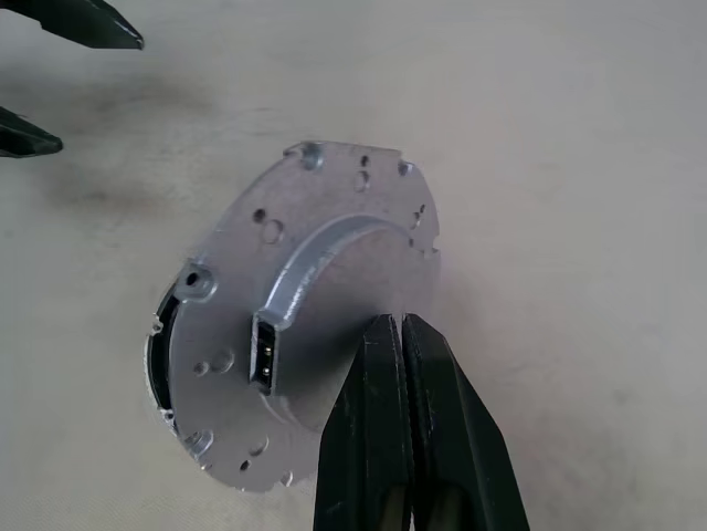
which one closer to camera, point (468,426) or point (333,289)? point (468,426)
What's the range from the camera to point (240,254)? approx. 8.0 cm
What's the z-distance of point (333,321) from the camera? approx. 9.2 cm
does point (238,120) sit further than 20 cm away from the lens yes
Please verify whether the lens is less than 3 cm from point (213,266). no
Tell me how far into the scene point (408,299) sits, measured from the camera. approx. 11.4 cm
Say how far point (468,426) is from point (333,321). approx. 3.6 cm
dist point (240,254) to point (333,289)? approx. 2.1 cm
